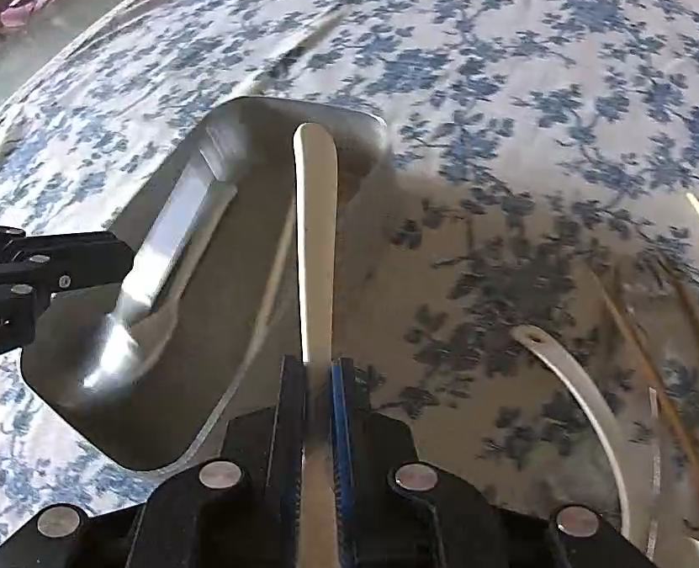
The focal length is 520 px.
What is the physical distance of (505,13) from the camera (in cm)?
39.8

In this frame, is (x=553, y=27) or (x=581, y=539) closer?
(x=581, y=539)

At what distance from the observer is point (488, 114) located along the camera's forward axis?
1.072 feet

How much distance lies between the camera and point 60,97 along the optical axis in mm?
480

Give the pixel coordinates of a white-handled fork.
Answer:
(316,219)

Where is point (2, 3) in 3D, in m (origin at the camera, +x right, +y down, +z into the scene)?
(-1.140, -0.912, 1.242)

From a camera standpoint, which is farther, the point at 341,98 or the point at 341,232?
the point at 341,98

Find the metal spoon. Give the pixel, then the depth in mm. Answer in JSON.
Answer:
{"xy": [169, 236], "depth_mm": 292}

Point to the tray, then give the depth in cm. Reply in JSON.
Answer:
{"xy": [119, 429], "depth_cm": 23.8}

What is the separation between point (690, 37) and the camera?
0.341 m

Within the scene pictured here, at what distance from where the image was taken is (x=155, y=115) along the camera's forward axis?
40.8 cm

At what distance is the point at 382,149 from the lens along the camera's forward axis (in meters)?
0.260

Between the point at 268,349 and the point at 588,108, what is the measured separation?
26.7 centimetres

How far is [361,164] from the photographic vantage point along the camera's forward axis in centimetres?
29.4

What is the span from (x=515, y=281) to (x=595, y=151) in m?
0.113

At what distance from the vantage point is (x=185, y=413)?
0.246m

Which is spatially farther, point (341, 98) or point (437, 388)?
point (341, 98)

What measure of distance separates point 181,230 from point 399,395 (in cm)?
16.1

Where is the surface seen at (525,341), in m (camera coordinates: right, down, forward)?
(0.079, 0.026, 0.224)

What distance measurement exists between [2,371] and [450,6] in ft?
1.542

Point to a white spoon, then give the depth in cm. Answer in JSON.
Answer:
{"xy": [598, 412], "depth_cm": 18.8}

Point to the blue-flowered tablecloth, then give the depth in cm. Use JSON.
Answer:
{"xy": [573, 84], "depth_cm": 32.9}
